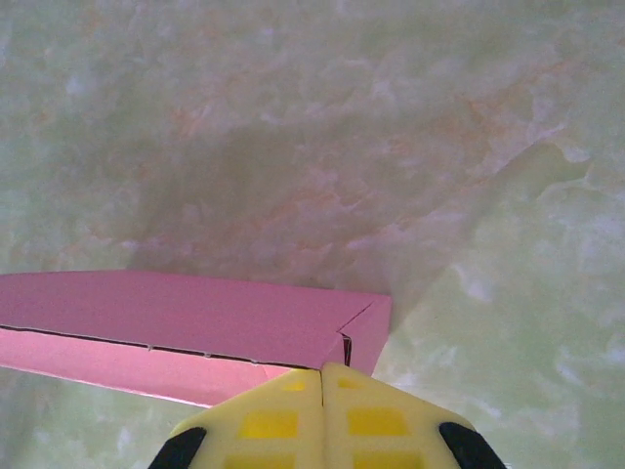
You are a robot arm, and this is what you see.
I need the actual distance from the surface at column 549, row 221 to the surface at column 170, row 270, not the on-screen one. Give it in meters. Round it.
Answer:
approximately 0.25 m
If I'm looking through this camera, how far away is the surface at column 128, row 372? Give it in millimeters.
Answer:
approximately 125 mm
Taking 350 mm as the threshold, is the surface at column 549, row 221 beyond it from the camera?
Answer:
no
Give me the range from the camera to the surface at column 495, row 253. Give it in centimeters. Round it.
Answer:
approximately 22 cm
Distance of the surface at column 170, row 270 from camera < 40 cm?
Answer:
yes
